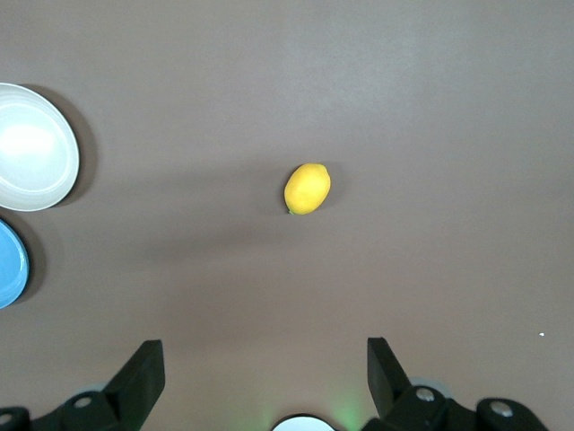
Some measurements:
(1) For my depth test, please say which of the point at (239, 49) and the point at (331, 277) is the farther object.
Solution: the point at (331, 277)
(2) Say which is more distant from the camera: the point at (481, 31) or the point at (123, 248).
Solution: the point at (123, 248)
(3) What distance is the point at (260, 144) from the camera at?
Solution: 55.8 cm
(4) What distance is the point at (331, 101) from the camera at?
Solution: 53.9 cm
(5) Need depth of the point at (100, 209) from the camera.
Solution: 59.1 cm
